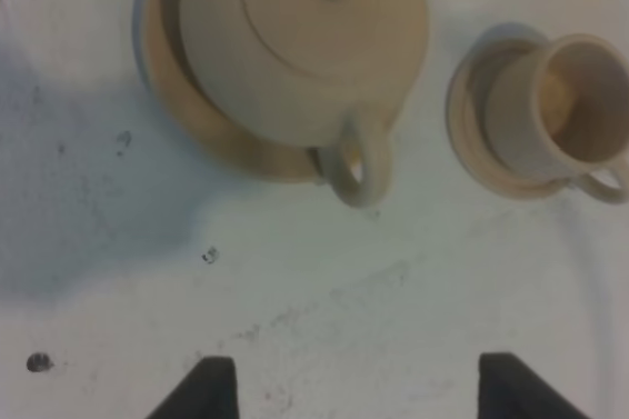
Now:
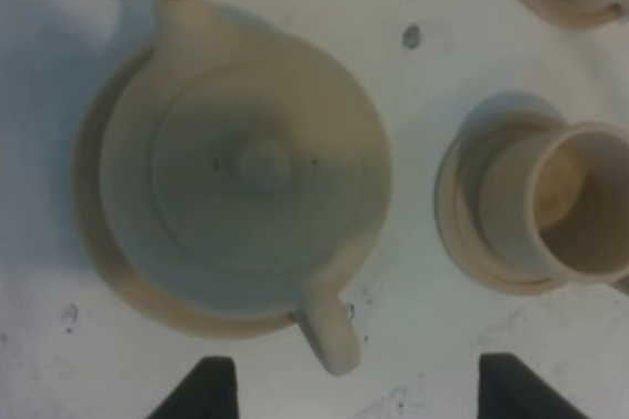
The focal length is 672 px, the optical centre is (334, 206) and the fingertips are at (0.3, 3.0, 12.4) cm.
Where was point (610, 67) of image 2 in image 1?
[599, 19]
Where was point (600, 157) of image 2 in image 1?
[590, 76]
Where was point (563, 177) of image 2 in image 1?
[556, 101]
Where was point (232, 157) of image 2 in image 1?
out of view
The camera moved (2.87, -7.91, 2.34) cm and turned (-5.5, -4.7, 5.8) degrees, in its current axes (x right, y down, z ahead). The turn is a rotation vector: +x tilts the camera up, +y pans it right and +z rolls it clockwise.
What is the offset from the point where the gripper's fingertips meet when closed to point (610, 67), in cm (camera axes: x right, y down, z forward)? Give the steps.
Same point in image 1: (599, 19)
Lens distortion: small
With the camera's turn undone = (599, 19) rotated by (5.5, 4.7, -5.8) degrees = (650, -92)
Shift in y = -92 - 67 = -159 px
Pixels from centre = -92 - 206 = -298 px
Depth = (focal length * move down - pixels from centre * move ahead) / shift = (672 * (-7.91) - (-298) * 2.34) / (-159) = (-5315.52 - (-697.32)) / (-159) = -4618.2 / (-159) = 29.0 cm
Right of the camera: about 11.8 cm
Down from the camera: about -6.0 cm
From the fingertips = (right, down, depth) - fingertips = (11.8, -6.0, 29.0) - (0.3, 3.0, 12.4) = (11.5, -9.0, 16.6) cm
Between the fingers? no
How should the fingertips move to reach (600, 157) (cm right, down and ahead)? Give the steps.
Same point in image 1: (590, 76)
Lens distortion: small
With the camera's turn undone = (590, 76) rotated by (5.5, 4.7, -5.8) degrees = (644, -28)
Shift in y = -28 - 157 = -185 px
Pixels from centre = -28 - 206 = -234 px
Depth = (focal length * move down - pixels from centre * move ahead) / shift = (672 * (-7.91) - (-234) * 2.34) / (-185) = (-5315.52 - (-547.56)) / (-185) = -4767.96 / (-185) = 25.8 cm
Right of the camera = (x - centre x) * depth / focal length = (600 - 334) * 25.8 / 672 = 10.2 cm
Down from the camera = (y - centre y) * depth / focal length = (157 - 206) * 25.8 / 672 = -1.9 cm
From the fingertips = (right, down, depth) - fingertips = (10.2, -1.9, 25.8) - (0.3, 3.0, 12.4) = (9.9, -4.9, 13.4) cm
Between the fingers? no
